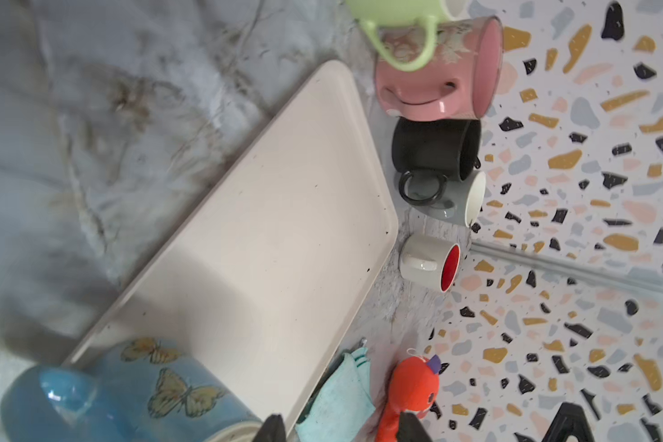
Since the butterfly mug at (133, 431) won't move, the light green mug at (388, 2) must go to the left in the image to meet it.
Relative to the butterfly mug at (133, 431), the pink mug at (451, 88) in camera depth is farther.
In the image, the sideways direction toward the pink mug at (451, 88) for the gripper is right.
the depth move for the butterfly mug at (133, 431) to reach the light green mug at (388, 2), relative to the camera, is farther
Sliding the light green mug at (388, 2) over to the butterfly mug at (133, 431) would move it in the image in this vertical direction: down.
